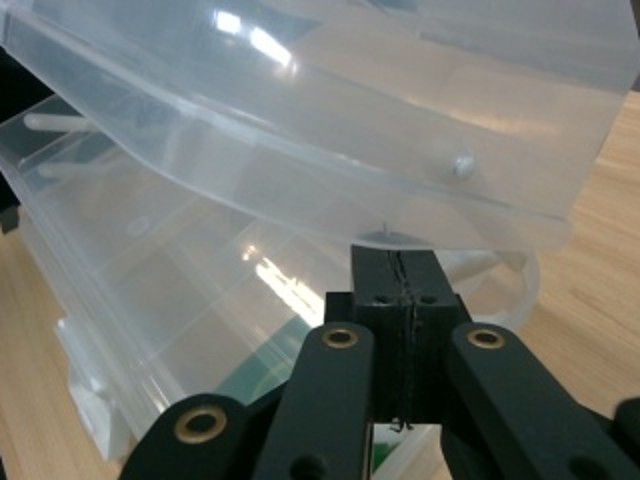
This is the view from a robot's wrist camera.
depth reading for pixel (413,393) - 81 mm.
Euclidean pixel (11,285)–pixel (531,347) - 476 mm.
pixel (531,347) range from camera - 272 mm.
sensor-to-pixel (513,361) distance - 64 mm.
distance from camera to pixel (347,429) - 52 mm.
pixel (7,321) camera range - 417 mm.
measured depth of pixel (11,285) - 450 mm.
